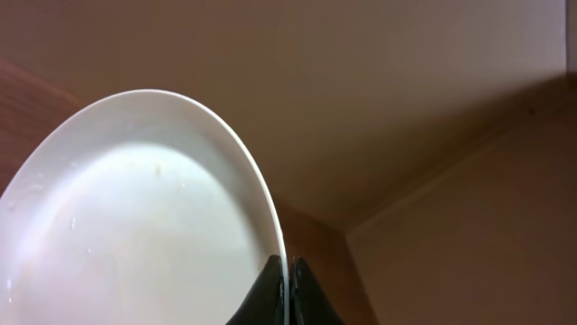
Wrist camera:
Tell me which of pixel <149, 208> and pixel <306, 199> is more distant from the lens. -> pixel <306, 199>
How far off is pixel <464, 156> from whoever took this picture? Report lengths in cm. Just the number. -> 80
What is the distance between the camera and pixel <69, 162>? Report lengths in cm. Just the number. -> 15
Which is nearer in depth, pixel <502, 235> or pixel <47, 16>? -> pixel <47, 16>
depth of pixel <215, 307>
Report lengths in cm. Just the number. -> 13
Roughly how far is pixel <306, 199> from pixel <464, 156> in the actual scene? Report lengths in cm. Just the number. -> 45
